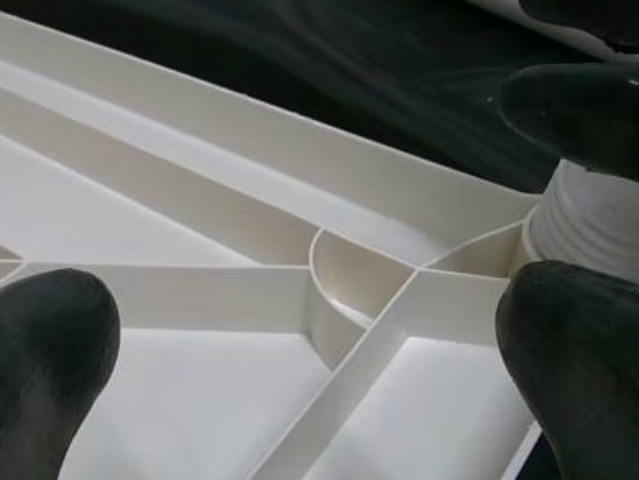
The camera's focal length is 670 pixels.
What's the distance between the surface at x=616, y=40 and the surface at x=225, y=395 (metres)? 0.157
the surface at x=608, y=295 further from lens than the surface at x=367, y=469 nope
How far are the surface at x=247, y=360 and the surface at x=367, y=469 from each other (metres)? 0.052
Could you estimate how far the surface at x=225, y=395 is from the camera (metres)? 0.202
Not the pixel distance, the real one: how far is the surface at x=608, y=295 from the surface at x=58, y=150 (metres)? 0.261
